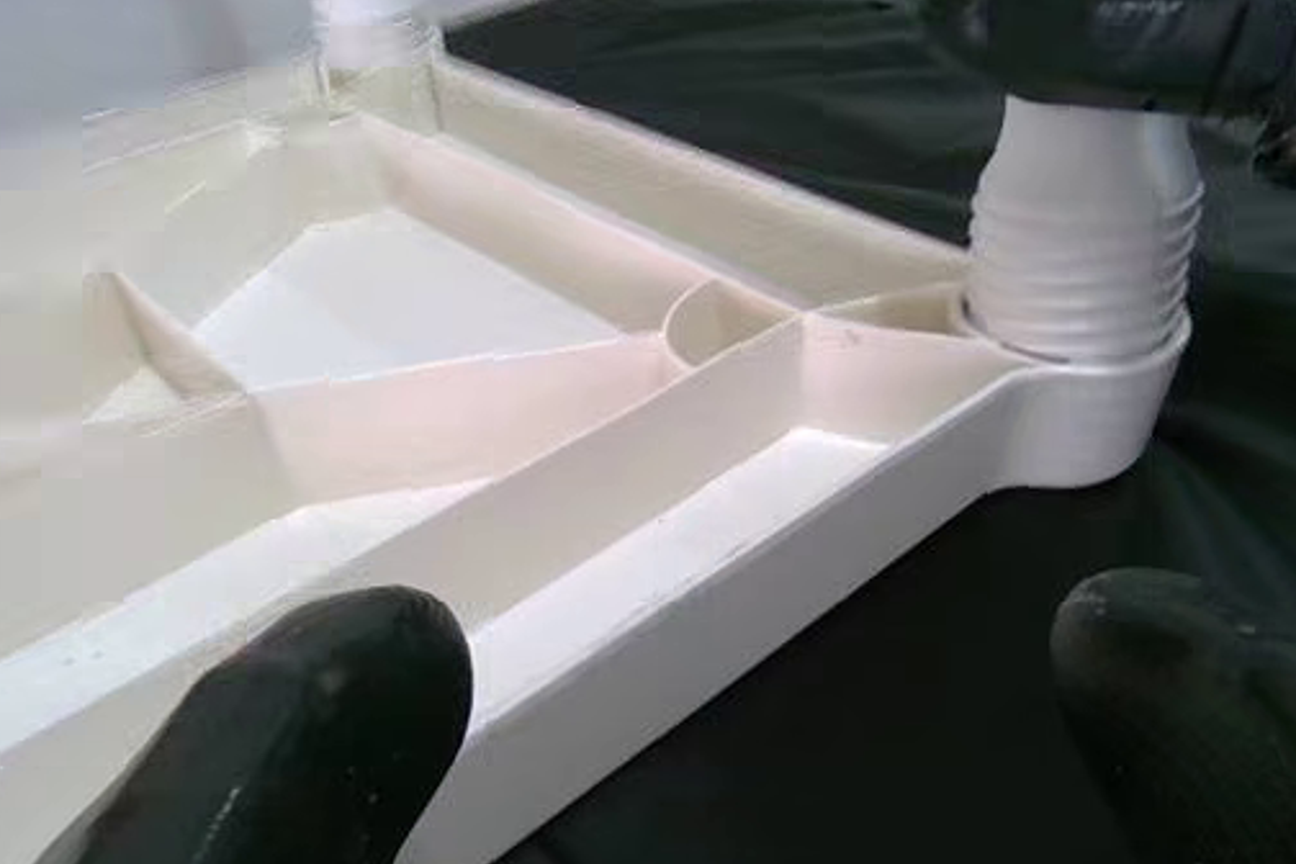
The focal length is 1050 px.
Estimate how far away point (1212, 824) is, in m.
0.073
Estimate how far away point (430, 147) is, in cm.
33.2
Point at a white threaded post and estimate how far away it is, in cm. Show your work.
Pixel: (1089, 194)
Edge pixels: (973, 222), (1193, 247)
Apparent size = √((1193 − 973)² + (247 − 222)²) = 221 px
True size ≈ 4.2 cm
Distance from the camera = focal length × true size / apparent size = 1050 × 4.2 / 221 = 20.0 cm
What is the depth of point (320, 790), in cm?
6.9
